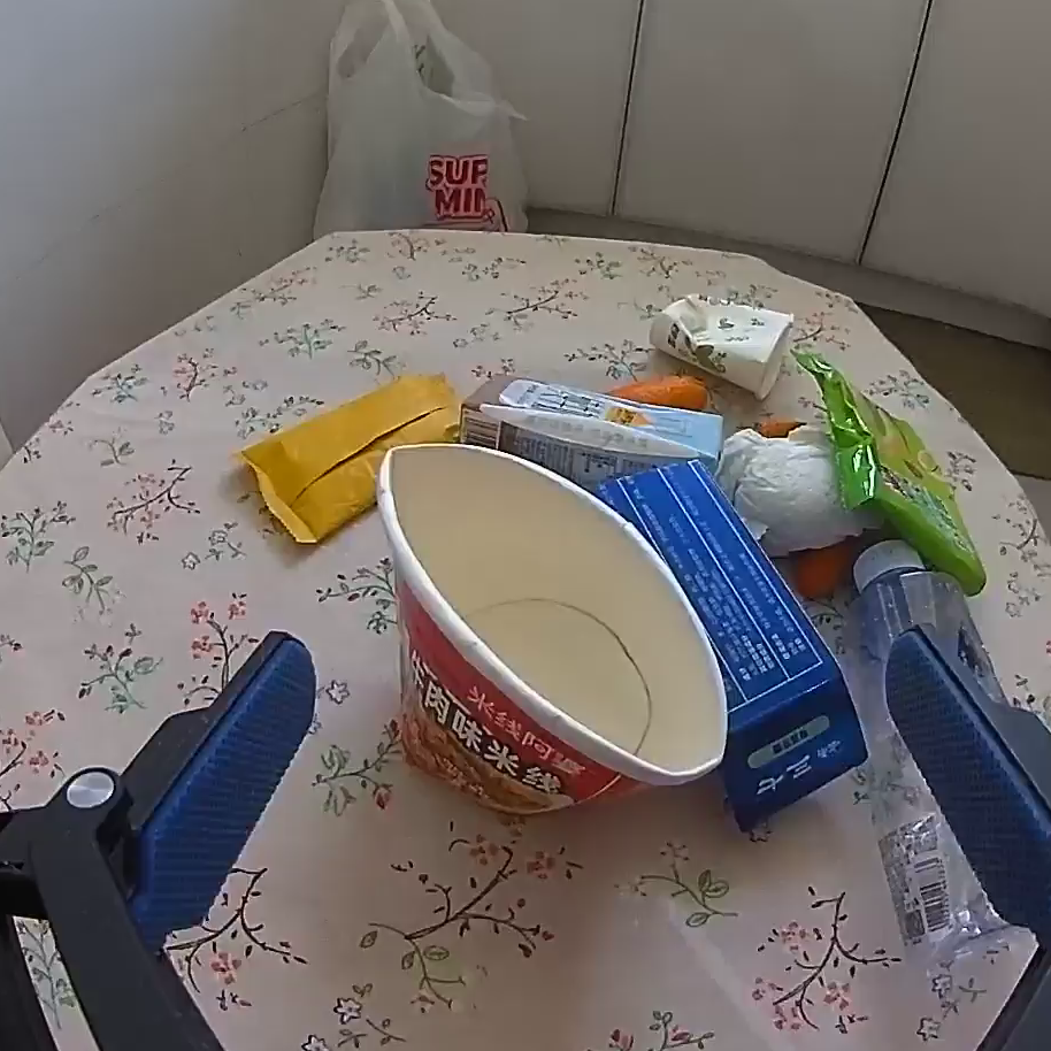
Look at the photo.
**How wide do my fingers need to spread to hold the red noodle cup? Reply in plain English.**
Close to 86 millimetres.

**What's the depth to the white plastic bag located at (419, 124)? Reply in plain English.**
The camera is 810 millimetres from the white plastic bag located at (419, 124).

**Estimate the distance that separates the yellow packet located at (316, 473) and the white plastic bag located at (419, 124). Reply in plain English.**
I get 645 millimetres.

